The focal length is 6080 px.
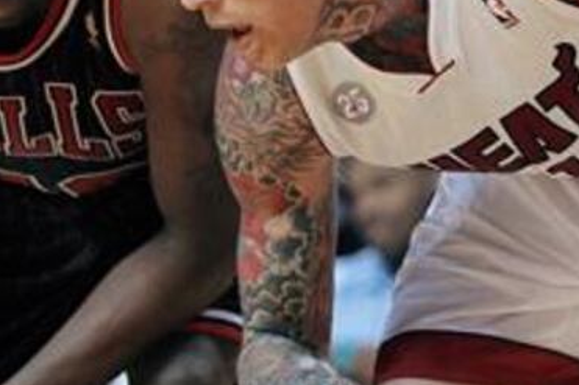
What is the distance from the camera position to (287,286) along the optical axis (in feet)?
35.3

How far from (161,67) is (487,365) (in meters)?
0.87

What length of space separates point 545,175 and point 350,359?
5.16 meters

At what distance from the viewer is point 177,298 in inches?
445

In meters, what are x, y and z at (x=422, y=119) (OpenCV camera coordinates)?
(0.23, -0.13, 10.48)

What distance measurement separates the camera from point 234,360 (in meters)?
11.8

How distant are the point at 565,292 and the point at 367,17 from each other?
1.42m

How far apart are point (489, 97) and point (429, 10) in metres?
0.28

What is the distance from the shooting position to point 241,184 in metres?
10.7

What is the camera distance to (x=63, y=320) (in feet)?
39.4

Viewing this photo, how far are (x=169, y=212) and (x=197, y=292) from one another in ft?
0.59

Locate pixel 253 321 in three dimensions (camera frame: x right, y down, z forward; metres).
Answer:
(-0.06, 0.23, 10.80)

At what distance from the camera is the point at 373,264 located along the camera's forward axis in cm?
1685

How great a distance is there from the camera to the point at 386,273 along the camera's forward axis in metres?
16.8

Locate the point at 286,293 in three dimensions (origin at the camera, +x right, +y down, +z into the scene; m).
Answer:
(-0.01, 0.18, 10.76)

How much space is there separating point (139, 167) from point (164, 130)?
539 mm

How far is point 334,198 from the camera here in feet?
35.9

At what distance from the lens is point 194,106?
11.0m
